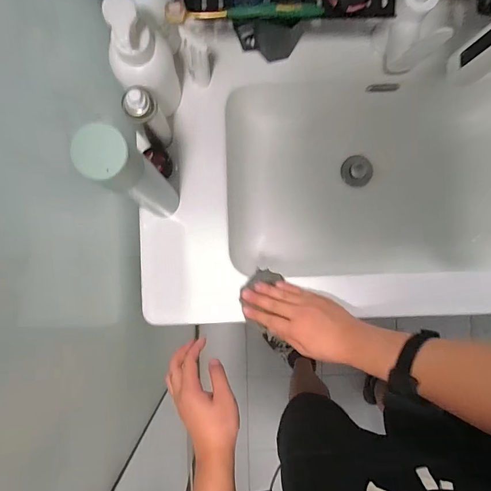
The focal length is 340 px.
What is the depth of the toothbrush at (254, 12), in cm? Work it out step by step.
Opposite edges: (165, 12), (323, 12)
True size across the line of sight ≈ 18.5 cm
Apparent size = 323 - 165 = 158 px
Distance = focal length * true size / apparent size = 340 * 18.5 / 158 = 39.8 cm
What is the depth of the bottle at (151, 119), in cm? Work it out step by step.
Opposite edges: (126, 89), (171, 143)
True size across the line of sight ≈ 9.5 cm
Apparent size = sqrt((171 - 126)^2 + (143 - 89)^2) = 70 px
Distance = focal length * true size / apparent size = 340 * 9.5 / 70 = 46.1 cm
